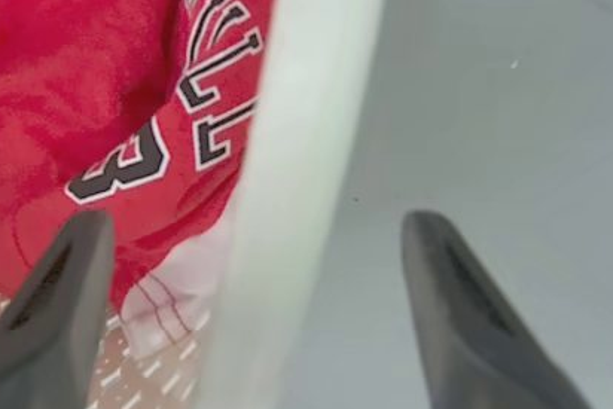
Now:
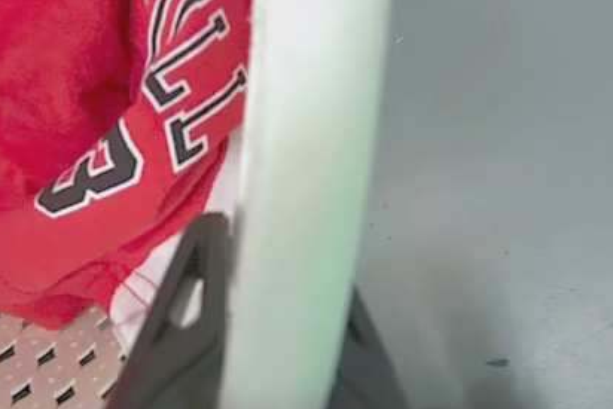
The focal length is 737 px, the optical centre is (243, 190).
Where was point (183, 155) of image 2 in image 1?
moved
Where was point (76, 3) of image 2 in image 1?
moved
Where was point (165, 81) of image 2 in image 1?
moved
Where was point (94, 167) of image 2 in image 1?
moved
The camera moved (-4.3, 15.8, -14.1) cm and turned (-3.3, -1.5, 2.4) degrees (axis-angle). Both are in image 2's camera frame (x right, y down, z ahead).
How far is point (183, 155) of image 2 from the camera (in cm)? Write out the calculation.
Same point in image 1: it moved, so can't triangulate
Depth by eye: about 18.7 cm
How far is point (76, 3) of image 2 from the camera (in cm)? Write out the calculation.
Same point in image 1: it moved, so can't triangulate
Depth by eye: about 19.9 cm
